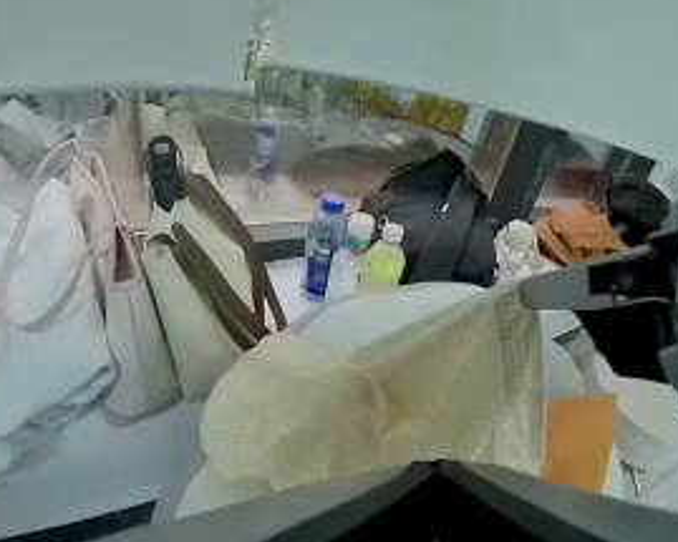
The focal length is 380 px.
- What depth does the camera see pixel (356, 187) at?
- 109.7 cm
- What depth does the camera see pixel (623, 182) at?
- 126.0 cm
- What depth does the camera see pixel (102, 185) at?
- 51.4 cm
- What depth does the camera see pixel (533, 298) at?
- 24.1 cm
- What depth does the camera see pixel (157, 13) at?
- 41.1 cm
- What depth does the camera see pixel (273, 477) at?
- 35.3 cm
